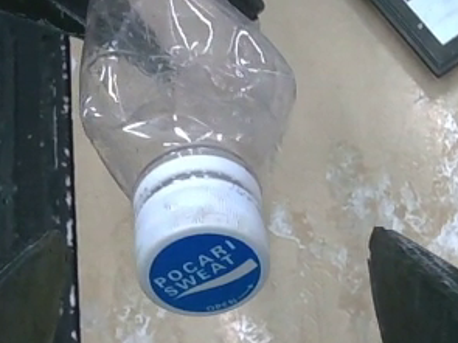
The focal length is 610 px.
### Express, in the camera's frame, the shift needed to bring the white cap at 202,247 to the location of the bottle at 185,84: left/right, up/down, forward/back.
6 mm to the left, 39 mm up, 36 mm forward

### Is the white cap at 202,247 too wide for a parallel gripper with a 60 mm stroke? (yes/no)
no

